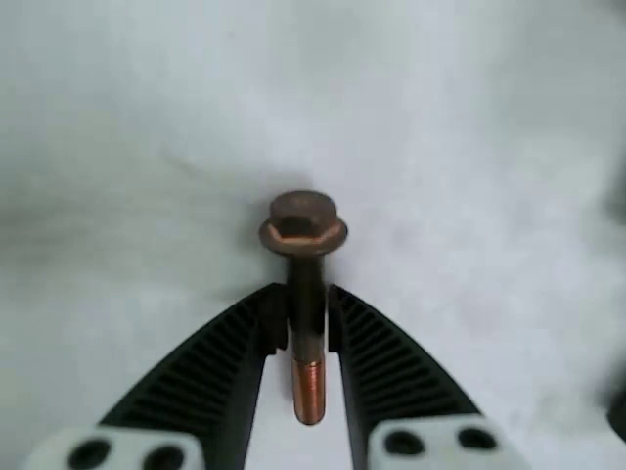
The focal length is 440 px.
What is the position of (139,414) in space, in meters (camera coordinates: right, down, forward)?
(-0.032, 0.033, 0.081)

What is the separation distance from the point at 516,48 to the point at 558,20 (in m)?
0.010

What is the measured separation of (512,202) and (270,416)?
0.101 metres

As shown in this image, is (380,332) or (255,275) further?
(255,275)

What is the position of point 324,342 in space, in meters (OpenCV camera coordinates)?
(0.003, 0.031, 0.124)

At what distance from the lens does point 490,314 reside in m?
0.131

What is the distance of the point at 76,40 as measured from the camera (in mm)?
99

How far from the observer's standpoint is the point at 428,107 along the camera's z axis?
0.346 ft

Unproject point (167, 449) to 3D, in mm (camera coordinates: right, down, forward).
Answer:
(-24, 35, 72)

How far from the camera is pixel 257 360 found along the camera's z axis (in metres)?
0.108

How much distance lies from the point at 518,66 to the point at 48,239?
5.02 inches

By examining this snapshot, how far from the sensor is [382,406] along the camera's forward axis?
8.4 cm

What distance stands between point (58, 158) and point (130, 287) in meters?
0.040

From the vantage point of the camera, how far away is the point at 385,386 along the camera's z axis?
0.294 ft

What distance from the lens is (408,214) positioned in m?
0.118

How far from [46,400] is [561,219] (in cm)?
16.7

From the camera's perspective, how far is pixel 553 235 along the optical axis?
120mm

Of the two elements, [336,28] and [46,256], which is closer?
[336,28]

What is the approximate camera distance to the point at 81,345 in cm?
13.6

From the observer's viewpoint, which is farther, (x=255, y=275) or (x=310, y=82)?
(x=255, y=275)
